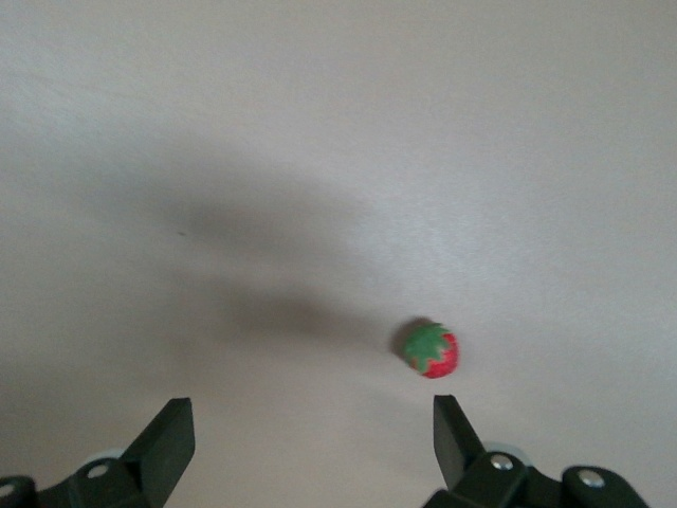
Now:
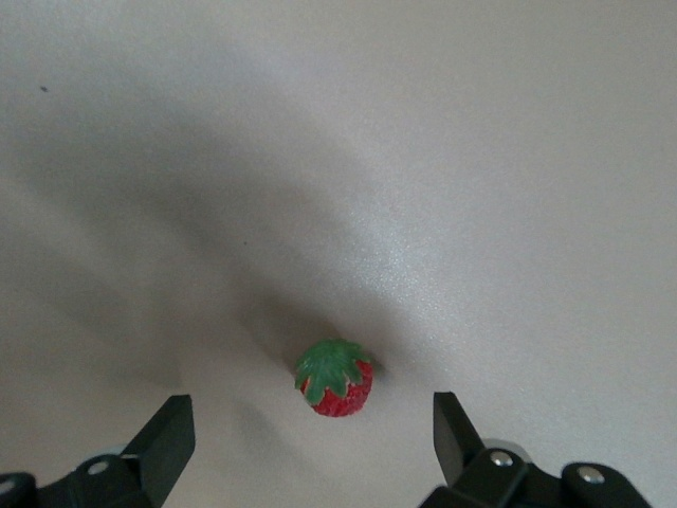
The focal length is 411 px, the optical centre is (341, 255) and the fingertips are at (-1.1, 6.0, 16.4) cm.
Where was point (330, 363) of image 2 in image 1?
[425, 342]
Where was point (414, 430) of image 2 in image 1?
[500, 370]
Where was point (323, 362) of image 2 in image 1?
[420, 343]
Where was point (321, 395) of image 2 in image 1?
[426, 365]
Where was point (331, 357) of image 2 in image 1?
[424, 338]
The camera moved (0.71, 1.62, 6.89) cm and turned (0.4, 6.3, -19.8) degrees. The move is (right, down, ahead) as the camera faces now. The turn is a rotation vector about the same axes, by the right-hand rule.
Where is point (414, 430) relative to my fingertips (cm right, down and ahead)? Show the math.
Same point in image 1: (500, 370)
Lens distortion: small
With the camera's turn undone = (500, 370) rotated by (-0.4, -6.3, 19.8) degrees = (404, 408)
Parallax in y = 408 − 430 = -22 px
Pixels from centre = 408 − 255 = 153 px
Depth = (focal length × move down − pixels from centre × move ahead) ÷ parallax = (411 × 1.62 − 153 × 6.89) ÷ (-22) = (665.82 − 1054.17) ÷ (-22) = -388.35 ÷ (-22) = 17.7 cm
Right of the camera = (x − centre x) × depth ÷ focal length = (414 − 341) × 17.7 ÷ 411 = 3.1 cm
Down from the camera = (y − centre y) × depth ÷ focal length = (430 − 255) × 17.7 ÷ 411 = 7.5 cm
From the fingertips = (right, down, depth) − fingertips = (3.1, 7.5, 17.7) − (-1.1, 6.0, 16.4) = (4.2, 1.5, 1.3) cm
Between the fingers? maybe
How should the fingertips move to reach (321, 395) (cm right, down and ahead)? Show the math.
Same point in image 1: (426, 365)
Lens distortion: small
With the camera's turn undone = (426, 365) rotated by (-0.4, -6.3, 19.8) degrees = (339, 381)
Parallax in x = 339 − 321 = 18 px
Pixels from centre = 339 − 341 = -2 px
Depth = (focal length × move right − pixels from centre × move ahead) ÷ parallax = (411 × 0.71 − (-2) × 6.89) ÷ 18 = (291.81 − (-13.78)) ÷ 18 = 305.59 ÷ 18 = 17.0 cm
Right of the camera = (x − centre x) × depth ÷ focal length = (321 − 341) × 17.0 ÷ 411 = -0.8 cm
Down from the camera = (y − centre y) × depth ÷ focal length = (395 − 255) × 17.0 ÷ 411 = 5.8 cm
From the fingertips = (right, down, depth) − fingertips = (-0.8, 5.8, 17.0) − (-1.1, 6.0, 16.4) = (0.3, -0.2, 0.6) cm
Between the fingers? maybe
